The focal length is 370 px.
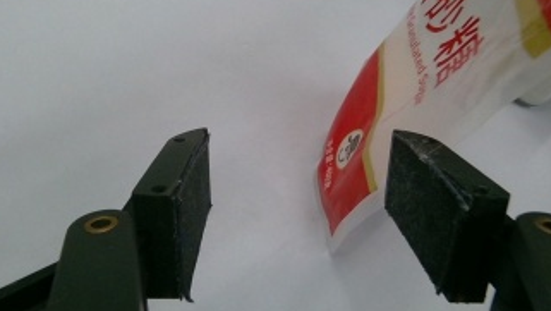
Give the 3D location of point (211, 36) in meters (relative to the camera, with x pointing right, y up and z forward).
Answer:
(-0.046, 0.086, 0.268)

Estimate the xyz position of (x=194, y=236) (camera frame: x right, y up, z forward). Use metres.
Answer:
(-0.019, -0.019, 0.087)

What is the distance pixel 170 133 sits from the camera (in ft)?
0.715

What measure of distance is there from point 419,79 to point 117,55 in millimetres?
185

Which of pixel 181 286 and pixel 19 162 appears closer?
pixel 181 286

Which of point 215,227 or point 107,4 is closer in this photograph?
point 215,227

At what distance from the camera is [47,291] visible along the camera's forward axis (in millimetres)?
66

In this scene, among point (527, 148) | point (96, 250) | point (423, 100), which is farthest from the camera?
point (527, 148)

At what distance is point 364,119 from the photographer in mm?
189

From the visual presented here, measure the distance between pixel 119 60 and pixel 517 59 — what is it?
0.710 ft

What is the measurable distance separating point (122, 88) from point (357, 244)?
0.168 metres

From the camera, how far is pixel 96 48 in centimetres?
23.7

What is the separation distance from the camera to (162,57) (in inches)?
9.71

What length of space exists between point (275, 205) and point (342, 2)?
0.214m

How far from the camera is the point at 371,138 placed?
0.572 ft

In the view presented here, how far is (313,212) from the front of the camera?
21.3 centimetres

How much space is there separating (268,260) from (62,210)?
0.106 m

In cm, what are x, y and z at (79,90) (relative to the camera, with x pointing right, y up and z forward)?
(-11.7, 3.9, 21.8)

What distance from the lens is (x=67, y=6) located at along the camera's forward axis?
251mm

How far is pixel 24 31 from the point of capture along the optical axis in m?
0.231

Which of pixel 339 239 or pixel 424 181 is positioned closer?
pixel 424 181

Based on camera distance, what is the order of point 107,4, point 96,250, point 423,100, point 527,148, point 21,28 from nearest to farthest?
1. point 96,250
2. point 423,100
3. point 21,28
4. point 107,4
5. point 527,148

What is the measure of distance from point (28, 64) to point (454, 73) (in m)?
0.231
